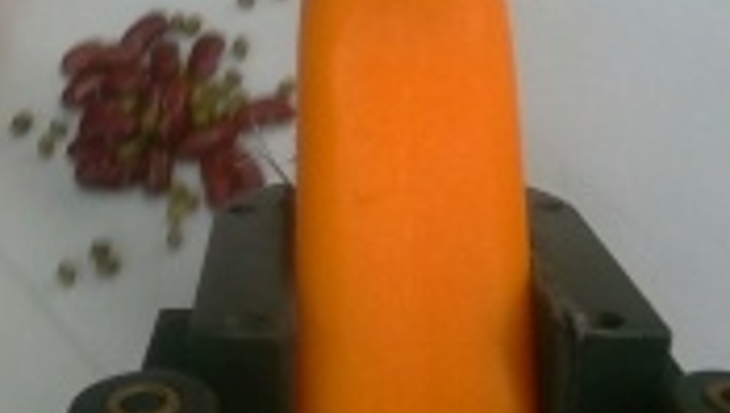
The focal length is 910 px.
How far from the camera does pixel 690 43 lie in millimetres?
251

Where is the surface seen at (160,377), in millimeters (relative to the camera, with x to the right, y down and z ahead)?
(-17, 14, 74)

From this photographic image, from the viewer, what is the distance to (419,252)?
8.6 cm

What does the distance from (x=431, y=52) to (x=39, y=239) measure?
0.468 feet

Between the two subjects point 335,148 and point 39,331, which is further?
point 39,331

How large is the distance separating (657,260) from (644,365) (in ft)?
0.503

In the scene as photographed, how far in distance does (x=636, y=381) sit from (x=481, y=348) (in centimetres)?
1.4

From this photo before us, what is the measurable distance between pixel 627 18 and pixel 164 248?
0.140m

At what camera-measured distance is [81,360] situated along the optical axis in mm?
196

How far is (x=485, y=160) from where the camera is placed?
0.295ft

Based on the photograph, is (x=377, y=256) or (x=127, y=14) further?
(x=127, y=14)

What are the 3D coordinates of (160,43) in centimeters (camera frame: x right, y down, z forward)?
(-5.3, -4.2, 23.0)

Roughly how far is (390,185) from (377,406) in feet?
0.069

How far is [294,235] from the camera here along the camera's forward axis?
0.100 meters

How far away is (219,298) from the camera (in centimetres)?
8.2

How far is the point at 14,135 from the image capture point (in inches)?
8.54

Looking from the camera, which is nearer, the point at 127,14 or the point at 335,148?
the point at 335,148

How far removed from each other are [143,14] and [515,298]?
17.6 centimetres

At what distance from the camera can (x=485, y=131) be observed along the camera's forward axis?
0.298 feet

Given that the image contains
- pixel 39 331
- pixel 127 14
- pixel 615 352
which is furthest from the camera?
pixel 127 14

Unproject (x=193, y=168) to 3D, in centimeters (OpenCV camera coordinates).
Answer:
(-4.2, -0.9, 21.7)

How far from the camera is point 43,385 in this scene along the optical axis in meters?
0.193

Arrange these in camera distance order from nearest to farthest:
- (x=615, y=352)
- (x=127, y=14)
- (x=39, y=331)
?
(x=615, y=352) < (x=39, y=331) < (x=127, y=14)
